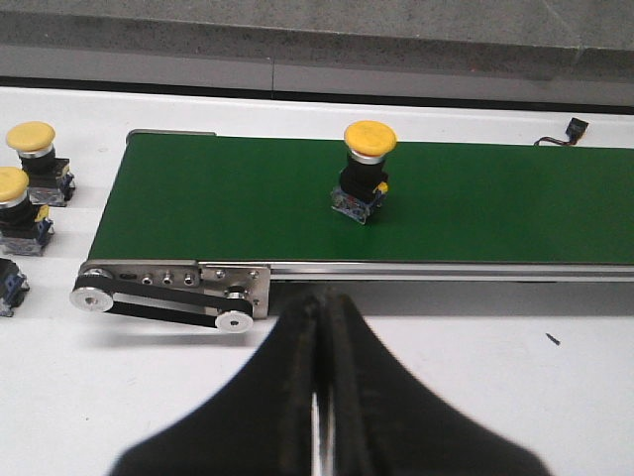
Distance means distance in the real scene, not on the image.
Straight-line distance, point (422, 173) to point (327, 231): 0.117 meters.
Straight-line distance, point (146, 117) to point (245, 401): 0.563 meters.
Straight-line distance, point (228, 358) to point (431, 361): 0.159 meters.
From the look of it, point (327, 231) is 0.380 meters from the camera.
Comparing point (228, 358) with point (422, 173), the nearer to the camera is point (228, 358).
